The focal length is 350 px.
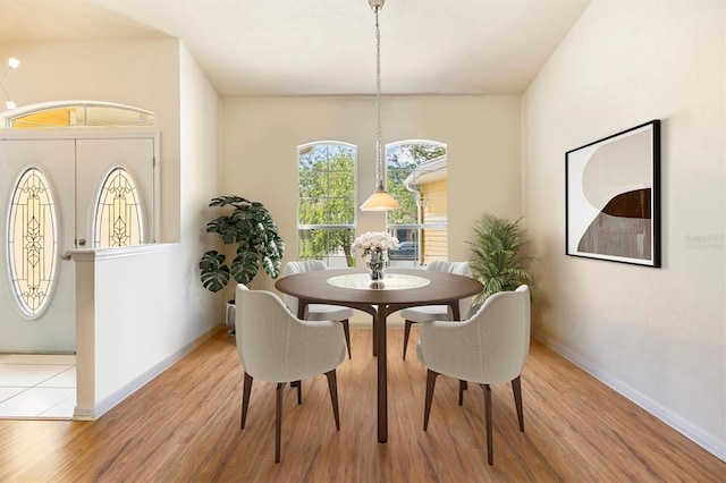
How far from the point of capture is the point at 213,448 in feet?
6.41

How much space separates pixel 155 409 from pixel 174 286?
120 centimetres

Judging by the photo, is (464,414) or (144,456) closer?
(144,456)

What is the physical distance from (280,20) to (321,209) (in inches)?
80.1

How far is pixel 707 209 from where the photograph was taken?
1.97 meters

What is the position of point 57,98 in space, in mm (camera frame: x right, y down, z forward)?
(-2917, -1369, 3332)

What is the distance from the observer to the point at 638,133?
2414mm

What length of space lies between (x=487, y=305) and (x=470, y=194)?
267cm

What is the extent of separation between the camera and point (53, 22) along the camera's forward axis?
10.1 feet

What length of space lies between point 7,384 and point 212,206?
7.38ft

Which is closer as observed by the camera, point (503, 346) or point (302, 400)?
point (503, 346)

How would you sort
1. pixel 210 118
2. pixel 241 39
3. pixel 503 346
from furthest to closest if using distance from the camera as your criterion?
pixel 210 118, pixel 241 39, pixel 503 346

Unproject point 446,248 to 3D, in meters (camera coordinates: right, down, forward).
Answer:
(1.03, 0.09, 4.32)

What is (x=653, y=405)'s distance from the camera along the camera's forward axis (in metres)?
2.30

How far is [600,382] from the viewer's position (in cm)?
279

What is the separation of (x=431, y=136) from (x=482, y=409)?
309cm

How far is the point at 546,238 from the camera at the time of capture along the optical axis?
374 cm

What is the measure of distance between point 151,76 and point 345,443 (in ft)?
11.8

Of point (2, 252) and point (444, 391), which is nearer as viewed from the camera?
point (444, 391)

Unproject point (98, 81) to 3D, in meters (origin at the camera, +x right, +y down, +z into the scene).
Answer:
(-2.53, -1.53, 3.33)

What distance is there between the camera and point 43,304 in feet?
11.2

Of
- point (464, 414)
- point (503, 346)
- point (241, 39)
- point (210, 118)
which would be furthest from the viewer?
point (210, 118)

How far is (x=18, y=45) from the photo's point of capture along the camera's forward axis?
334 cm
